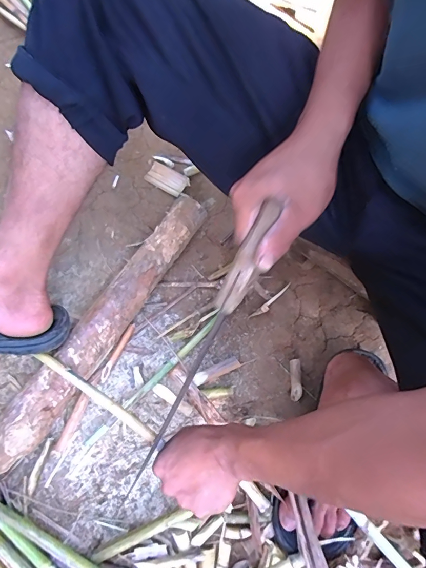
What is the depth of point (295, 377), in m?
0.56
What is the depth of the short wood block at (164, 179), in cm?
72.7
